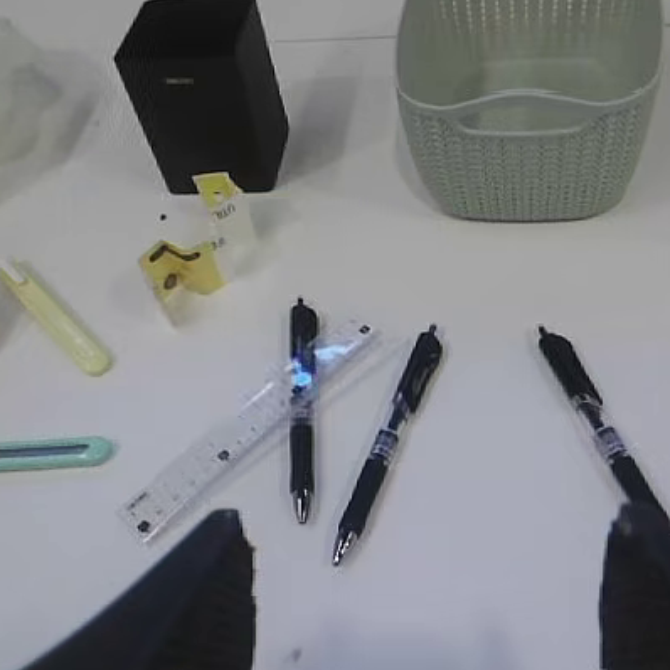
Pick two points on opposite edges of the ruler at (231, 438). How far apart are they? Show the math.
Actual size ≈ 15.6 cm
Edge pixels: (132, 525), (362, 323)
Size in the image = √((362 − 132)² + (525 − 323)²) = 306 px
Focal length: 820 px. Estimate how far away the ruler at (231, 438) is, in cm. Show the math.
Distance from the camera = focal length × actual size / size in the image = 820 × 15.6 / 306 = 41.8 cm
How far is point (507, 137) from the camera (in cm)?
45.3
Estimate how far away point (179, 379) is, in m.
0.466
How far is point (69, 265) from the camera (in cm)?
53.5
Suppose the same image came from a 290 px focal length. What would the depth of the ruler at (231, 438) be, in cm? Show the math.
Distance from the camera = focal length × actual size / size in the image = 290 × 15.6 / 306 = 14.8 cm
